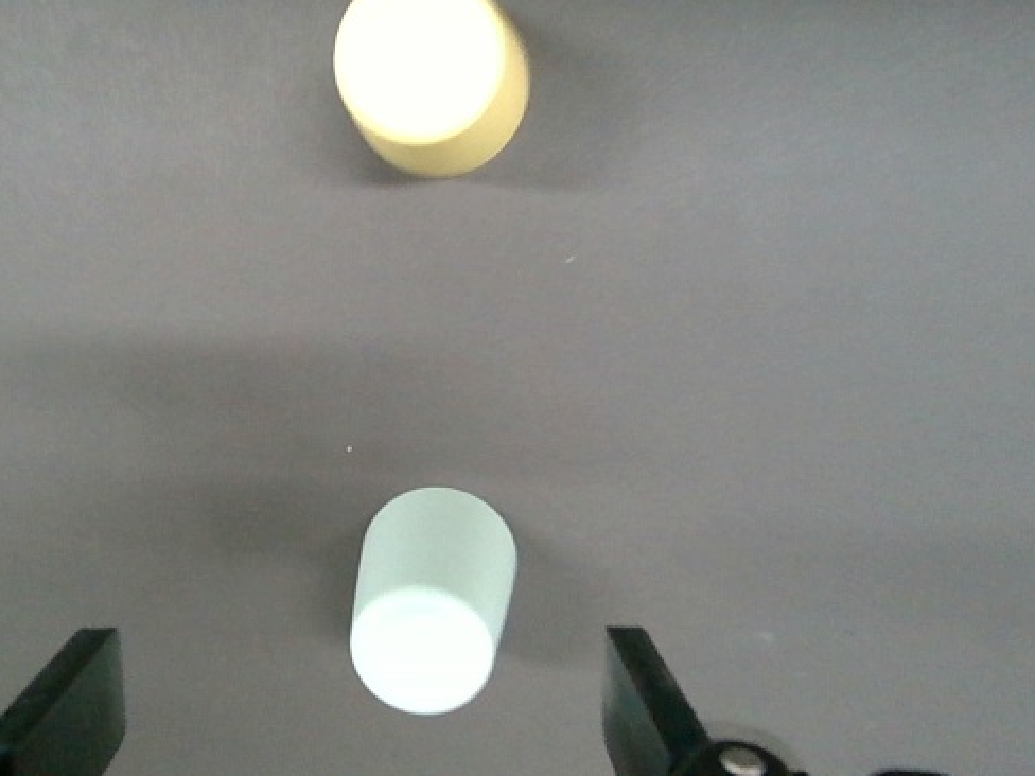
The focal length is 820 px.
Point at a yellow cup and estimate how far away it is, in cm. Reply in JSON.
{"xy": [429, 71], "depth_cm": 27.3}
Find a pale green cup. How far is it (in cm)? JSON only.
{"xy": [431, 605], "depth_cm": 31.2}
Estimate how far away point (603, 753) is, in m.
0.418
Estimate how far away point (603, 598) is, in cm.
39.9
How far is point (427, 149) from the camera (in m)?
0.299
